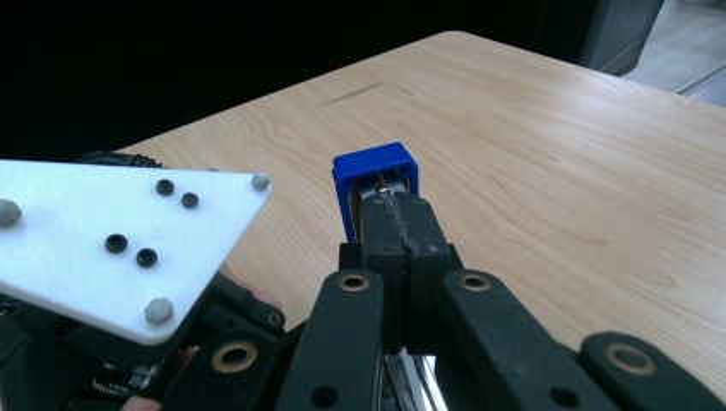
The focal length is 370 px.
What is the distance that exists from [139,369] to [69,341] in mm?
25

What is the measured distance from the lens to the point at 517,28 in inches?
47.59

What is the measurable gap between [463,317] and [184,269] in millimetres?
64

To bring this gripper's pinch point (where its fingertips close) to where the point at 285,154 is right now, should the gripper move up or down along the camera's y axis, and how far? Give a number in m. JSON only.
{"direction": "up", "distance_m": 0.058}

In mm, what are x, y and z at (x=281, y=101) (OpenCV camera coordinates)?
(-95, -125, 444)

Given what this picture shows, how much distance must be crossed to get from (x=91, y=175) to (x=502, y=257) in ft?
0.740

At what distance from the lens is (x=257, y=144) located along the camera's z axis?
377mm

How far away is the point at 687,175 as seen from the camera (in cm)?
28.7

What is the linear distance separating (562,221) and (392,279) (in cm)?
22.8

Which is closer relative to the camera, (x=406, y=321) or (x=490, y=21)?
(x=406, y=321)

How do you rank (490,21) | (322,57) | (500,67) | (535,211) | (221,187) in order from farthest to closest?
1. (490,21)
2. (322,57)
3. (500,67)
4. (535,211)
5. (221,187)

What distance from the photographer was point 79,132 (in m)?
0.575

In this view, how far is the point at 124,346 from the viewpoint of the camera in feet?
0.310

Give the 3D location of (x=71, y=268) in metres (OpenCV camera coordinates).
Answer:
(-0.058, 0.012, 0.074)

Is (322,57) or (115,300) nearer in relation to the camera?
(115,300)

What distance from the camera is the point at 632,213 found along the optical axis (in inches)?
10.37

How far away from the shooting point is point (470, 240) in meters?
0.258

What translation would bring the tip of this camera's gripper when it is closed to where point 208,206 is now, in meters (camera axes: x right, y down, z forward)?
(-0.051, -0.008, -0.010)

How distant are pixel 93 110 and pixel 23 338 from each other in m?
0.600

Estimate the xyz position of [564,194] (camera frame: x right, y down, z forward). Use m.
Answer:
(0.156, -0.009, 0.284)

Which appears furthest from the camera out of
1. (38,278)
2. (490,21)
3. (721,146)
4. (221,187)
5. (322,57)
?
(490,21)

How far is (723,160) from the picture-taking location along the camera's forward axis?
29.6cm

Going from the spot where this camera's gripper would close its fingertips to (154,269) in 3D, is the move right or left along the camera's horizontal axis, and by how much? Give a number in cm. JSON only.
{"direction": "left", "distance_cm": 5.6}

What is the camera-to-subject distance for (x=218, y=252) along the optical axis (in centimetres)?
9.6

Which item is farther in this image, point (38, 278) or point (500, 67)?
point (500, 67)

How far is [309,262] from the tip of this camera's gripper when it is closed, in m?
0.154

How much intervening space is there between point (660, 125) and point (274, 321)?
382mm
